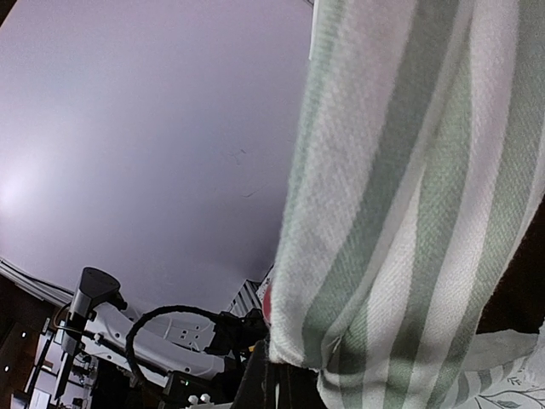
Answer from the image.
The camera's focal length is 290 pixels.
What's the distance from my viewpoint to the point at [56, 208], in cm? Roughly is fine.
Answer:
Its depth is about 57 cm.
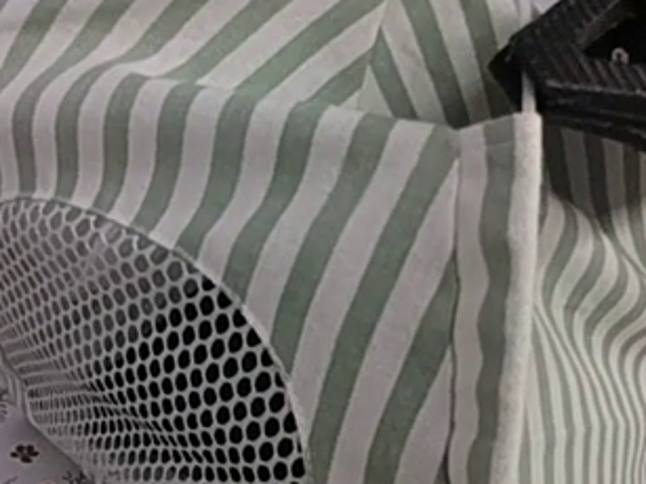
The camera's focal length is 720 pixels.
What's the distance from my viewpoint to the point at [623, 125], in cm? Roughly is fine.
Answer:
Its depth is about 16 cm.
